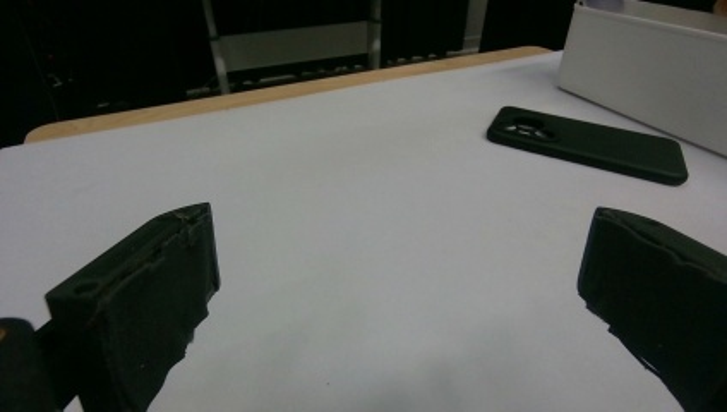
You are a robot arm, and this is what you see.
Camera distance of the point at column 321, row 205?
A. 145 centimeters
B. 48 centimeters
C. 83 centimeters
D. 27 centimeters
Answer: D
Depth to the point at column 451, row 150, please.
A. 5 centimeters
B. 34 centimeters
C. 19 centimeters
D. 10 centimeters
Answer: B
Give me the range from the camera to the point at column 366, row 213.
A. 55 centimeters
B. 114 centimeters
C. 27 centimeters
D. 13 centimeters
Answer: C
Distance of the point at column 366, row 213 relative to the point at column 427, row 90?
A. 26 centimeters
B. 57 centimeters
Answer: A
